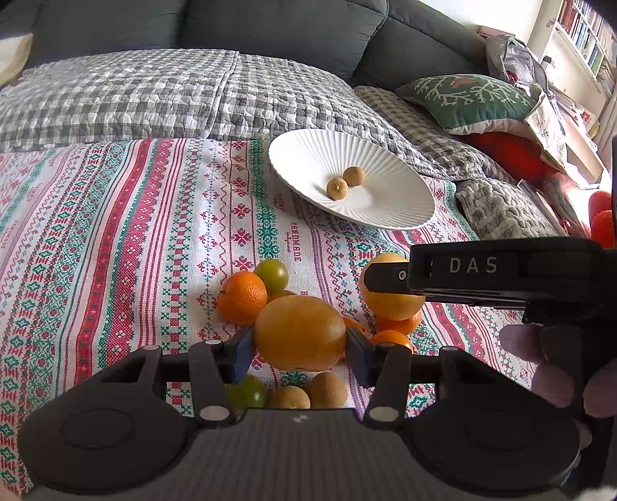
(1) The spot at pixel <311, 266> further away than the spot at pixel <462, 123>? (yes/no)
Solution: No.
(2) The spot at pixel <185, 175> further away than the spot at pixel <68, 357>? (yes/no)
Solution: Yes.
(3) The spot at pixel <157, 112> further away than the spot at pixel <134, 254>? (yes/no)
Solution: Yes.
